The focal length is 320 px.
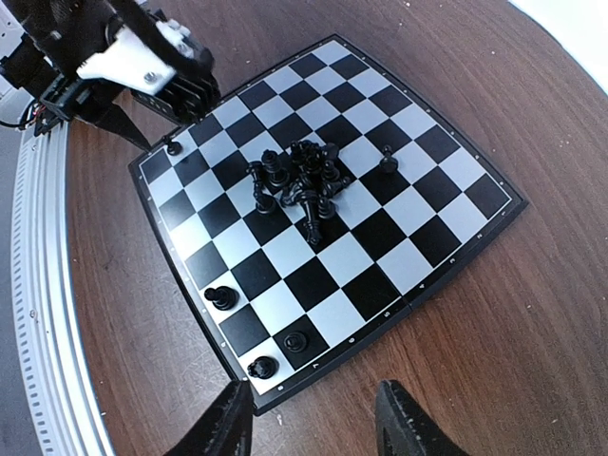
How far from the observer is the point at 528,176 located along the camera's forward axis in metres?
0.257

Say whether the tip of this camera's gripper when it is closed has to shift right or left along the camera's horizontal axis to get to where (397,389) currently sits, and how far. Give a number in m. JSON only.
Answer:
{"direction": "right", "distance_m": 0.024}

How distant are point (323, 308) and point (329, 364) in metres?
0.042

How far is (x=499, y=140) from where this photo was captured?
0.274m

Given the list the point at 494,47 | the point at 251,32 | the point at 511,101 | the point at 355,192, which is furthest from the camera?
the point at 251,32

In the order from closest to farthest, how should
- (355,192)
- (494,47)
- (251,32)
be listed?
(355,192)
(494,47)
(251,32)

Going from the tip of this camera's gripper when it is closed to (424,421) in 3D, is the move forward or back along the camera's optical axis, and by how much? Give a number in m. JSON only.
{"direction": "back", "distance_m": 0.026}

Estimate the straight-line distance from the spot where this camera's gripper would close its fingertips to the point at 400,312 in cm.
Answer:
14.7

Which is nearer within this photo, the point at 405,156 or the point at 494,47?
the point at 405,156

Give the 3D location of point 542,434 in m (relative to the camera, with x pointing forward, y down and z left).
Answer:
(0.180, 0.175, -0.196)

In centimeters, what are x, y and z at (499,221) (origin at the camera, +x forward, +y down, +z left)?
(23.3, -0.3, -15.6)

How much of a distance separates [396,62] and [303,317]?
11.29 inches

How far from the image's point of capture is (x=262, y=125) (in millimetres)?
296

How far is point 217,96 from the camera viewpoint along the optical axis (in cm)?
16.3

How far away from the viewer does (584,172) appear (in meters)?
0.248

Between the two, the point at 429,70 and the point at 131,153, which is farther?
the point at 131,153

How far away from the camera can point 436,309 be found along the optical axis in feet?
0.767

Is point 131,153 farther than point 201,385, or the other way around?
point 131,153

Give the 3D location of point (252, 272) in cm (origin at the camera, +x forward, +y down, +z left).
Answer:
(24.9, 3.6, 4.4)

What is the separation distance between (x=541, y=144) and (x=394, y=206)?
0.186 m

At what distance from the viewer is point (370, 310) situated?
0.227 m

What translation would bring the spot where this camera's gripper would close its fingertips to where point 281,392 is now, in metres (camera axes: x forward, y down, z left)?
(0.123, 0.068, 0.021)

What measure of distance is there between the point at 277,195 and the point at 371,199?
77 millimetres

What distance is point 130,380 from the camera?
24.7cm

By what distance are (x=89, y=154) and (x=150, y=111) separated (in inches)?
4.06

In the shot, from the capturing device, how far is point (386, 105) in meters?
0.284

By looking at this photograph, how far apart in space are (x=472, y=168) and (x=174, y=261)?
269mm
